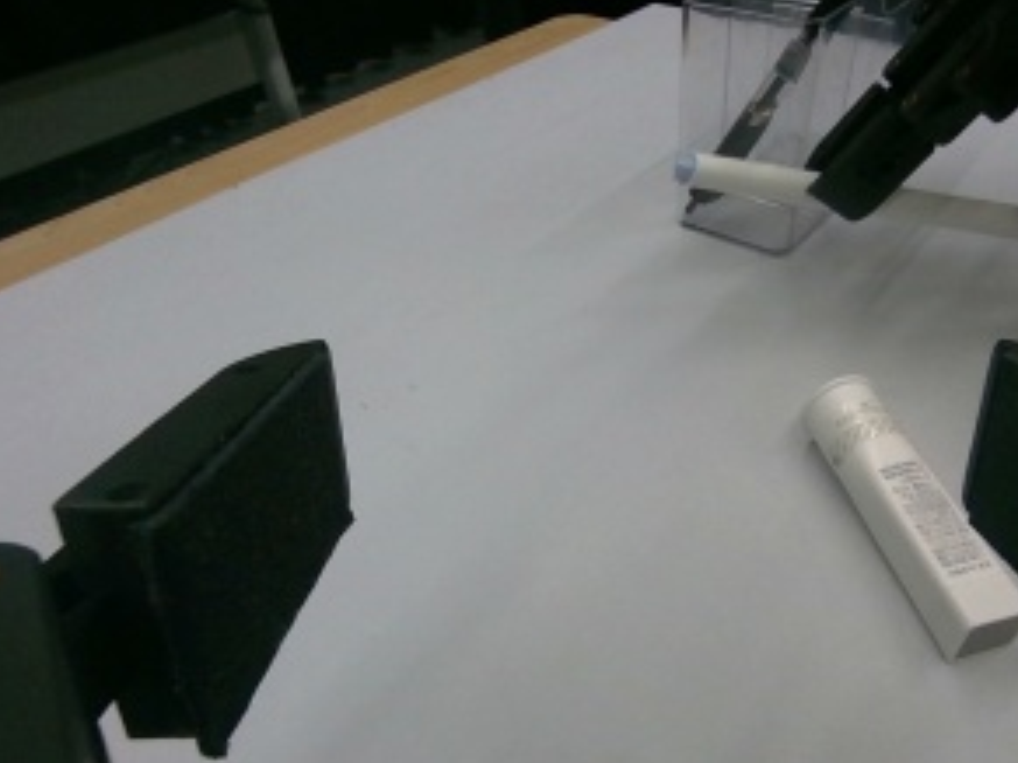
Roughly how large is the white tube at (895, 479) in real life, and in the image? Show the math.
Real span: about 9.1 cm
Edges: (836, 380), (996, 647)
Span in pixels = sqrt((996 - 836)^2 + (647 - 380)^2) = 311 px
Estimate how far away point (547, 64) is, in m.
0.553
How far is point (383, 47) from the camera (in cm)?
232.1
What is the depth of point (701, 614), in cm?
21.4
